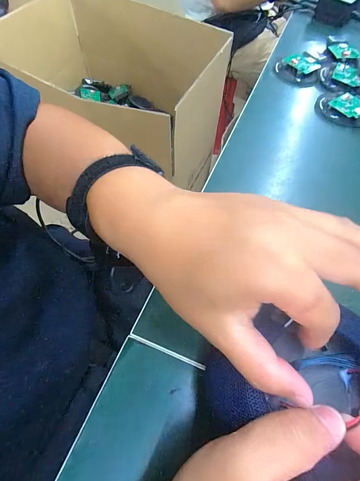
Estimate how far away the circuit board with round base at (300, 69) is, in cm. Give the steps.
Edge pixels: (274, 68), (321, 68)
Actual span ~ 9.6 cm
Span in pixels = 321 - 274 = 47 px
Focal length ~ 260 px
Distance = focal length * actual span / span in pixels = 260 * 9.6 / 47 = 53.1 cm
